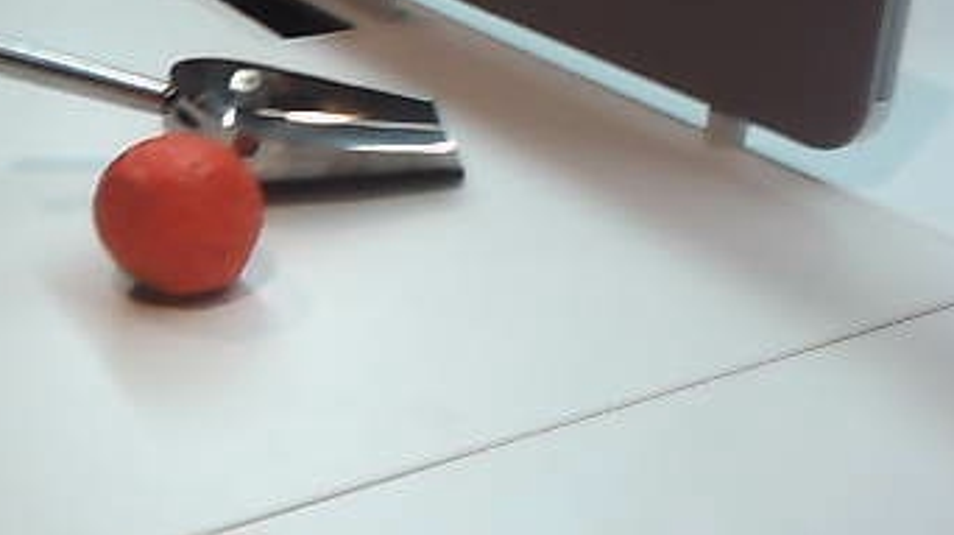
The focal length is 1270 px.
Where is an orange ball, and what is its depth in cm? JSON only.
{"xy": [179, 202], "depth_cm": 53.5}
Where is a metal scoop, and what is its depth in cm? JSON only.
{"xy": [302, 126], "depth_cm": 65.8}
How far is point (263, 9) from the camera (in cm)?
99.7
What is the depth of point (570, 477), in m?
0.447
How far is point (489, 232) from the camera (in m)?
0.630
